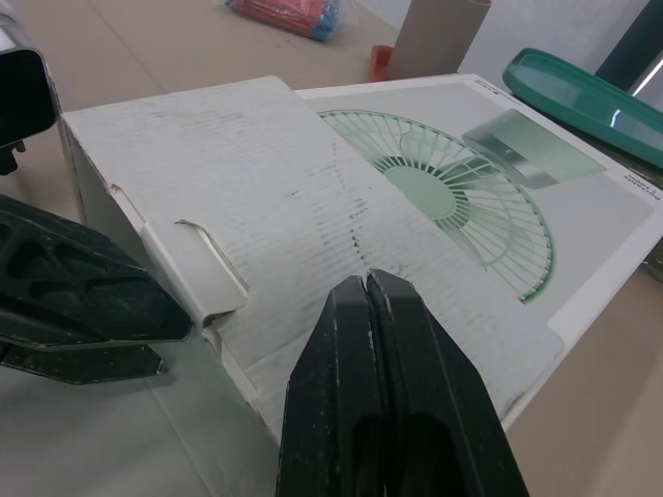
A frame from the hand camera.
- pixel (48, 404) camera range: 5.5 inches.
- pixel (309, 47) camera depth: 17.0 inches.
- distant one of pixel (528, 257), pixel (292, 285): Pixel (528, 257).
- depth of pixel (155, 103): 5.6 inches.
